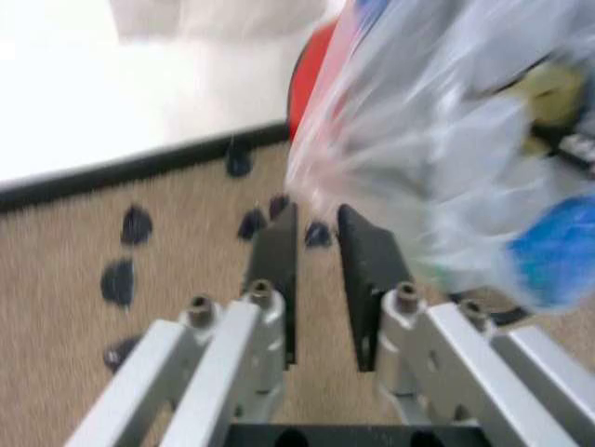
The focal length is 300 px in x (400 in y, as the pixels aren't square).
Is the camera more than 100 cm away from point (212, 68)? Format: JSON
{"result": false}
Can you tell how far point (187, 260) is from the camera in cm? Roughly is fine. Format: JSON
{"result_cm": 53}
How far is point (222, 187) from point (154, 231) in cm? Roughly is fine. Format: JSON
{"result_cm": 14}
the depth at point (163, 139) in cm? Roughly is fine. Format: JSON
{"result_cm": 52}
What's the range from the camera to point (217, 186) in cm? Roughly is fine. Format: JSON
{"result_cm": 59}
